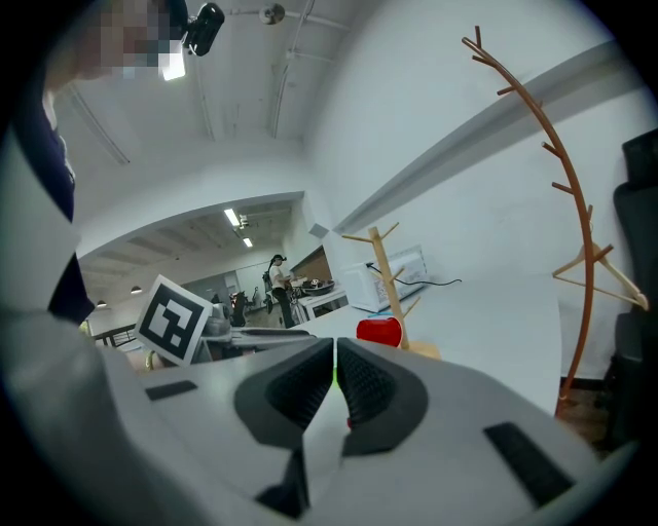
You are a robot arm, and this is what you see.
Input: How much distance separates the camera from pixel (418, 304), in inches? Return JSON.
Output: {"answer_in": 25.0}
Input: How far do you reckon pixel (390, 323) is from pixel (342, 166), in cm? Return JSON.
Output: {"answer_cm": 152.2}
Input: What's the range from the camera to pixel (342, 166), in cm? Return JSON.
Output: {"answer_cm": 140.3}
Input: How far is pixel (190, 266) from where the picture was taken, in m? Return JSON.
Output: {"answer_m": 4.136}
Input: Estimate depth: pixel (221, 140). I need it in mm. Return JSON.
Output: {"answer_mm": 1618}
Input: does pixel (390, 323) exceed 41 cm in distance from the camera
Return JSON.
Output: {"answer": false}
